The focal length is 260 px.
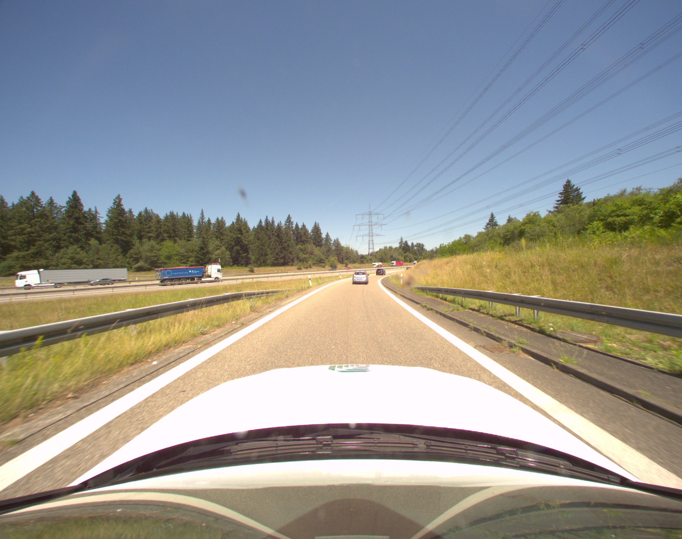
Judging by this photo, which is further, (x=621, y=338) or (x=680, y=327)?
(x=621, y=338)

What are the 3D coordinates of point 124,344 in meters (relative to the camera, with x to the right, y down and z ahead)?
(-3.83, 1.29, 4.41)

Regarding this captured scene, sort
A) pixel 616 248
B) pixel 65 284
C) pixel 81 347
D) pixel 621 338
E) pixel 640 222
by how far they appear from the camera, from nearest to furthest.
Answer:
1. pixel 81 347
2. pixel 621 338
3. pixel 616 248
4. pixel 640 222
5. pixel 65 284

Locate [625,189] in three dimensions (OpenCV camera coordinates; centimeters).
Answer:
(7658, -2111, 6994)

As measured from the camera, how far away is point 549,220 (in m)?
65.8

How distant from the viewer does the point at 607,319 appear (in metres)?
4.20

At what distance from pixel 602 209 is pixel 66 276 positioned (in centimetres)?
11141

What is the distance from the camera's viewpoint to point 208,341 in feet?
18.2

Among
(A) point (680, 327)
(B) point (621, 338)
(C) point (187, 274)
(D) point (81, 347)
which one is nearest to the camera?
(A) point (680, 327)

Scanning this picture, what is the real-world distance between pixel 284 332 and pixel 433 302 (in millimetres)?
7107

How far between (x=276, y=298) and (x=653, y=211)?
753 inches

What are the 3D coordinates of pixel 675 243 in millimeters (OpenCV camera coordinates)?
(12334, -894, 9556)

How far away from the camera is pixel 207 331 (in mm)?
6213

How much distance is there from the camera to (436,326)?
24.0 feet

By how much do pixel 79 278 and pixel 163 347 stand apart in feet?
252

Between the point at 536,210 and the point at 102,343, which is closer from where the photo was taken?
the point at 102,343

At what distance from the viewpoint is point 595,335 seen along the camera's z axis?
16.6 feet

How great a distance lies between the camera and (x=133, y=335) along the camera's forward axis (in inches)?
202

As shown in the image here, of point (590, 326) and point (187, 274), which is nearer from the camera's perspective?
point (590, 326)

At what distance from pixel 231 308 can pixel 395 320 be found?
5.54 metres

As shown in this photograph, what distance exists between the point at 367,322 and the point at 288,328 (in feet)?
7.77

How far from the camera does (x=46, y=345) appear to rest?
3.28 metres

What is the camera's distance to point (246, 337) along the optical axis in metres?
5.88
